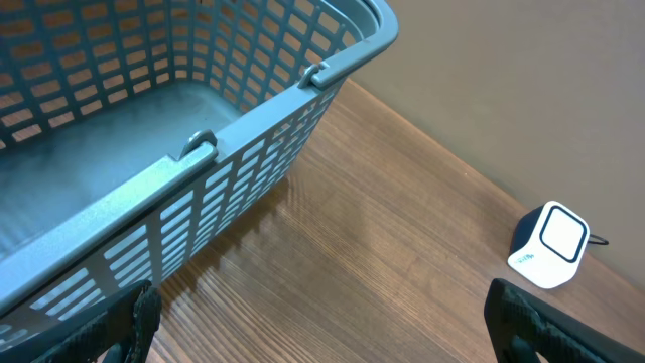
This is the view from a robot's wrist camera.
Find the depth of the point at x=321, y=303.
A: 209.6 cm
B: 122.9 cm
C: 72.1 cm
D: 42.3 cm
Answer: D
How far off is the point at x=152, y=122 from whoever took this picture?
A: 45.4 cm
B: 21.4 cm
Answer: A
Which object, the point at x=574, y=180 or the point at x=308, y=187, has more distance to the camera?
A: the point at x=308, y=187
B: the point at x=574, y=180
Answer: B
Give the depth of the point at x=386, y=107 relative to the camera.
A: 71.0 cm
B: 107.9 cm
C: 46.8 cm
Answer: A
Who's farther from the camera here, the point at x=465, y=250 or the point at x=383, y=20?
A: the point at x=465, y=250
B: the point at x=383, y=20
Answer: A
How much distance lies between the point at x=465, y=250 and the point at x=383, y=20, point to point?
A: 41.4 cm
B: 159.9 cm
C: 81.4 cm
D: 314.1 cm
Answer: A
